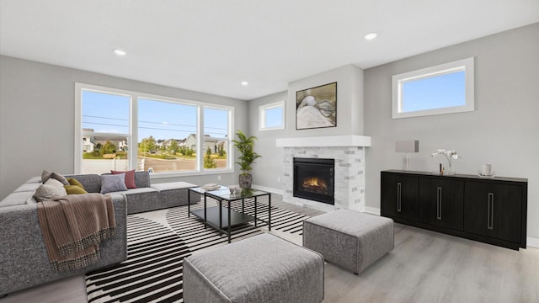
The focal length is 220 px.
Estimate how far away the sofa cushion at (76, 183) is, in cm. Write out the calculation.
Edges: (67, 179), (84, 188)
Physical span ≈ 28.2 cm
Apparent span = √((84 − 67)² + (188 − 179)²) = 19 px
Depth = focal length × physical span ÷ apparent span = 220 × 28.2 ÷ 19 = 326.5 cm
